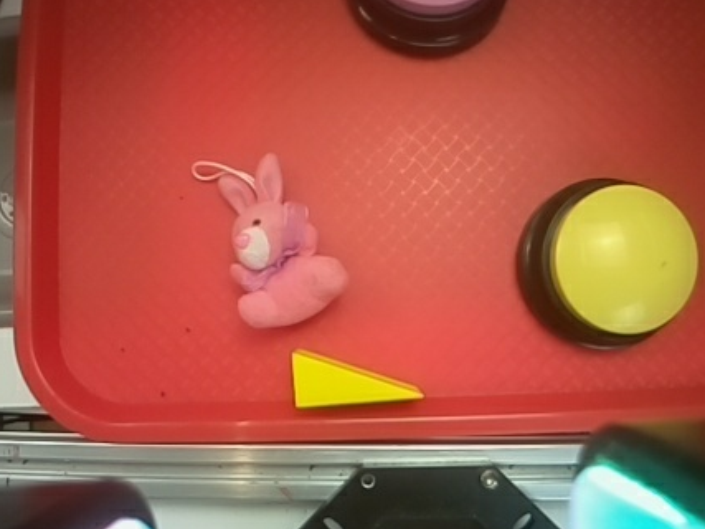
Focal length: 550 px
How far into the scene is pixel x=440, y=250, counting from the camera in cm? 28.5 cm
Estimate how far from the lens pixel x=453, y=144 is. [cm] 29.2 cm
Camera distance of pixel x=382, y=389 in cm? 25.1 cm
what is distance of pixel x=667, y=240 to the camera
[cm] 24.5 cm
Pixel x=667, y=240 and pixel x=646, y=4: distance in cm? 14.7 cm
